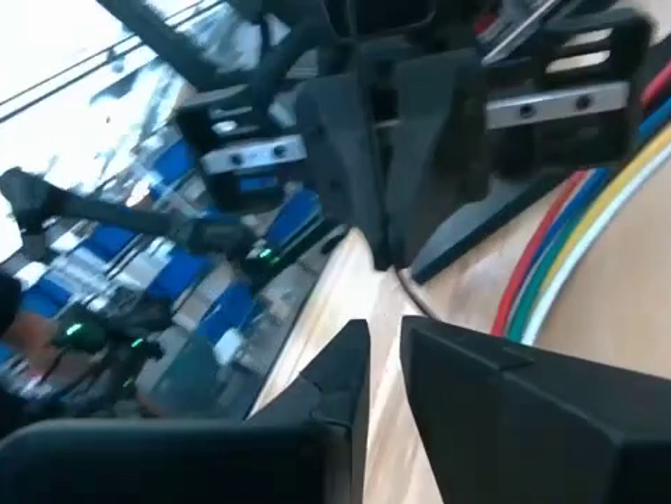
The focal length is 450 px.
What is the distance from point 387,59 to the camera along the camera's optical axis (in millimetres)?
155

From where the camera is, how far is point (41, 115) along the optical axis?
2753 mm

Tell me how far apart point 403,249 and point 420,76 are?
0.056 metres

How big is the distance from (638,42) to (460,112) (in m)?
0.069

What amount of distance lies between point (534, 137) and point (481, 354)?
0.132m

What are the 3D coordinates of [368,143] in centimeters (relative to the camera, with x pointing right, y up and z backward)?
(1.1, 3.5, -14.8)

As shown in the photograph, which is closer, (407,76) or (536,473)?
(536,473)

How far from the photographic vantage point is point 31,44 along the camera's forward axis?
275.9cm

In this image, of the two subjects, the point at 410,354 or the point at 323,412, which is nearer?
the point at 323,412

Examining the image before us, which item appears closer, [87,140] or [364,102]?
[364,102]

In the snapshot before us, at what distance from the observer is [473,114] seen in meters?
0.149

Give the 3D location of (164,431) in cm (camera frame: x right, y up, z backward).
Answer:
(-1.4, -1.5, -3.8)

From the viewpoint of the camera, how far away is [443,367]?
0.079 meters

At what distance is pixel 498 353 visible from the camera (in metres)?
0.068

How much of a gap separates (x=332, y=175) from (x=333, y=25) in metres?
0.054

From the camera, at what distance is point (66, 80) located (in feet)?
9.123

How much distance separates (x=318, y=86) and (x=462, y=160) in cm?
5.6

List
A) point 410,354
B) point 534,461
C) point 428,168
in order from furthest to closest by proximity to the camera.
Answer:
point 428,168 → point 410,354 → point 534,461

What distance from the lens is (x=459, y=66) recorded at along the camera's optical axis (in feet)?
0.460

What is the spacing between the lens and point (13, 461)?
0.038 meters

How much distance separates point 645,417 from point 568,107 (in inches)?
5.71

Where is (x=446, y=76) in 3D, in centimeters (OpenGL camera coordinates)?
(3.5, 5.5, -14.2)

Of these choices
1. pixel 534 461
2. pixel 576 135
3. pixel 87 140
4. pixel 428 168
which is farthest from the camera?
pixel 87 140
